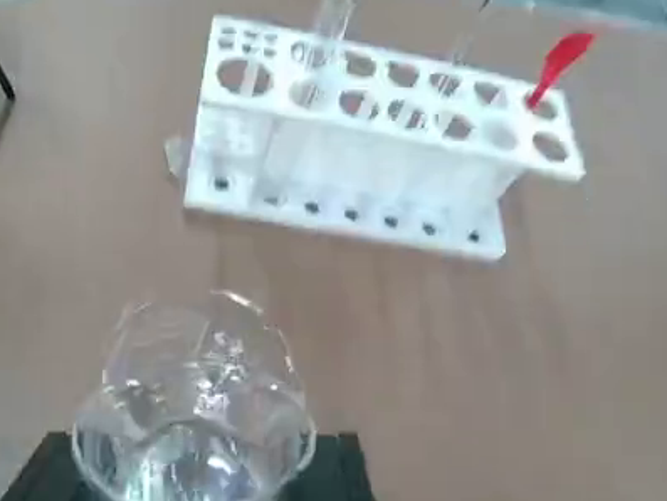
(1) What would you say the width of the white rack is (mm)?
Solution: 119
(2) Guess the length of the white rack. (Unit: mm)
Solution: 246
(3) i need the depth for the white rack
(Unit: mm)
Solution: 367
